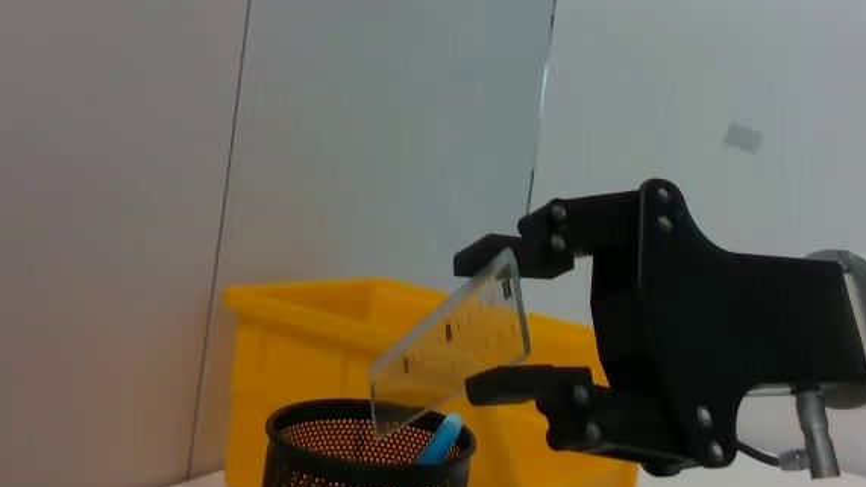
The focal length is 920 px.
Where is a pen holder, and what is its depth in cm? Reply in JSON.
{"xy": [328, 469], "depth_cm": 33.2}
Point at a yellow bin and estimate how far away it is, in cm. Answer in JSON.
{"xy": [308, 337], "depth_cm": 51.3}
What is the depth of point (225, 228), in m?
0.579
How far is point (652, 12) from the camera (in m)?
0.887
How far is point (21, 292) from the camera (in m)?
0.466
